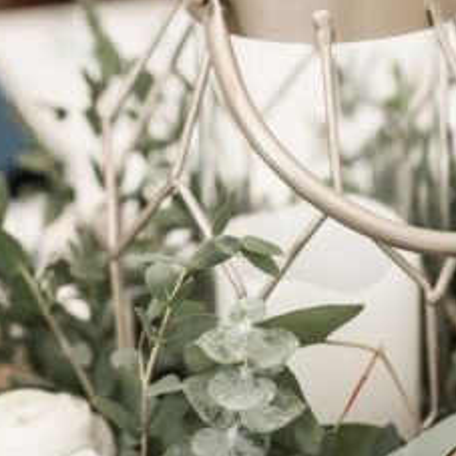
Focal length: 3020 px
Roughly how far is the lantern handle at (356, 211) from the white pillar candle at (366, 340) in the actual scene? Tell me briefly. ~0.110 m
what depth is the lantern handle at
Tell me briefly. Maybe 0.968 m.
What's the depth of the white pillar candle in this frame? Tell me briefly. Maybe 1.069 m.
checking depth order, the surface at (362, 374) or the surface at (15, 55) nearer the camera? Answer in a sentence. It's the surface at (362, 374).
